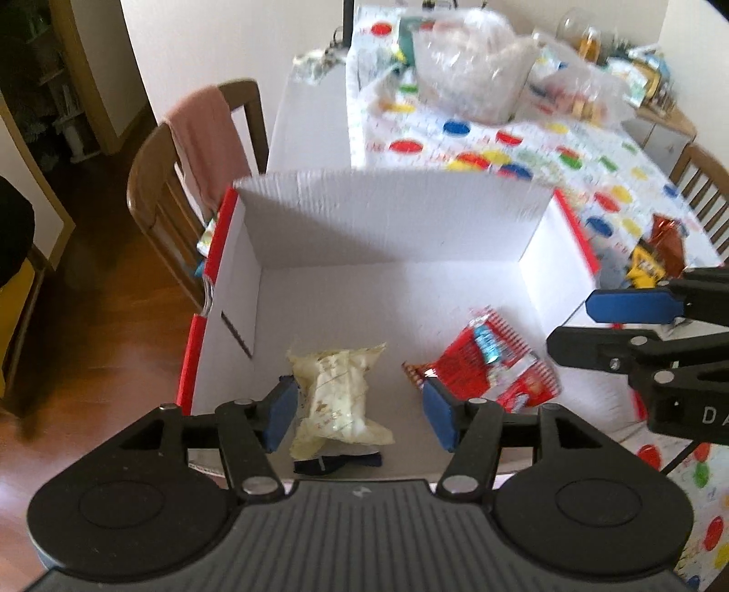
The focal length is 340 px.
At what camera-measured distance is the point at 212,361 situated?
190 millimetres

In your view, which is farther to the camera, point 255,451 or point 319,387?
point 319,387

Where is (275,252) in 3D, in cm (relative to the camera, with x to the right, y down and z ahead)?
(-7.8, -4.6, 30.4)

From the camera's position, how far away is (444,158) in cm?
42.7

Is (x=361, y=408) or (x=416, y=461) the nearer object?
(x=361, y=408)

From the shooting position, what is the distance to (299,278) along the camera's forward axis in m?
0.315

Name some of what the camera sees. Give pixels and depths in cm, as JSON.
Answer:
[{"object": "red snack packet", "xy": [493, 369], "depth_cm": 23.3}, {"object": "pink cloth", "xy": [205, 141], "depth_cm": 54.8}, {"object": "pale yellow snack packet", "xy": [340, 394], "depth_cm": 20.0}]

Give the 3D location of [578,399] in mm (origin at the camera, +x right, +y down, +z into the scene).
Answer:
(177, 78, 229)

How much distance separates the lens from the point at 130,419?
907 mm

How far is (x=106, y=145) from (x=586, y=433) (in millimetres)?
2781

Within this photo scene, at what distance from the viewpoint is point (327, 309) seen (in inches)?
11.81

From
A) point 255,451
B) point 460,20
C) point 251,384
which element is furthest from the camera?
point 460,20

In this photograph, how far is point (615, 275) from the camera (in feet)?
0.988

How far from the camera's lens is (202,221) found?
2.088ft

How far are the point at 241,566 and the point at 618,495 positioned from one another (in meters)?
0.068

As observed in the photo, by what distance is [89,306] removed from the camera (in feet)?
3.710

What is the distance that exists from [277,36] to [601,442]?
3.287ft

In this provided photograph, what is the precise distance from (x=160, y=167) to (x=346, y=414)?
1.659 feet
